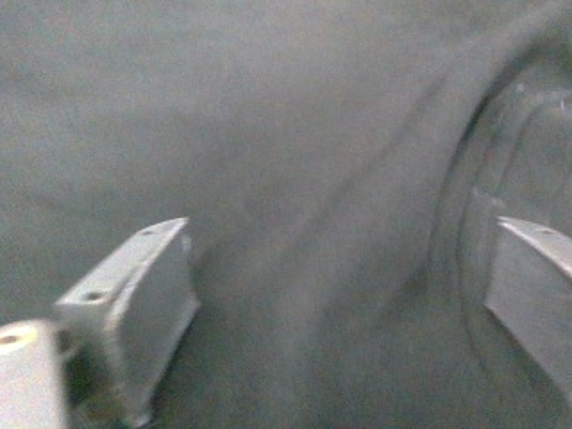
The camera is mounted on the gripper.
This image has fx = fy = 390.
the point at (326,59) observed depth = 16.4 cm.
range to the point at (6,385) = 5.1 cm.
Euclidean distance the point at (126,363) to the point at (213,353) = 3.1 cm.
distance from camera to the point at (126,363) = 6.6 cm.
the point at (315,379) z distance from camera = 9.3 cm.
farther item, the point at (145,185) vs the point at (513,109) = The point at (513,109).
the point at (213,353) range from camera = 9.4 cm.
